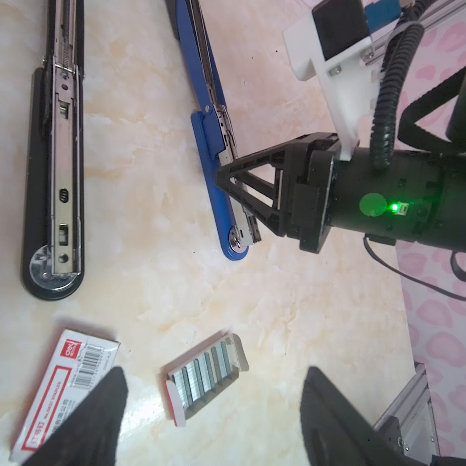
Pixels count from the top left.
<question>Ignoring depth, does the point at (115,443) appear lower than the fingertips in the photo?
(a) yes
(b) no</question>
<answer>a</answer>
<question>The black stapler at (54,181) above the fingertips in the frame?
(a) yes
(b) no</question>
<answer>a</answer>
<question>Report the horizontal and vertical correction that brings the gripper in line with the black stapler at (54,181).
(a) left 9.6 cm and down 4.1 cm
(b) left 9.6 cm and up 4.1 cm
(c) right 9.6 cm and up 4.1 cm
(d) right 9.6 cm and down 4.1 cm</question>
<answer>b</answer>
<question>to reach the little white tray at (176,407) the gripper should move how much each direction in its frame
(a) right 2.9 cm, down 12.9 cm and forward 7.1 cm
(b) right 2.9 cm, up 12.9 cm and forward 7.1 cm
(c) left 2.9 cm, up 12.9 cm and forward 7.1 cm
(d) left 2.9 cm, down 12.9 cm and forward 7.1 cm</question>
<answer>d</answer>
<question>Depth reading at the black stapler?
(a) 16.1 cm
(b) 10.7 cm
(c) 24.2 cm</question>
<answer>a</answer>
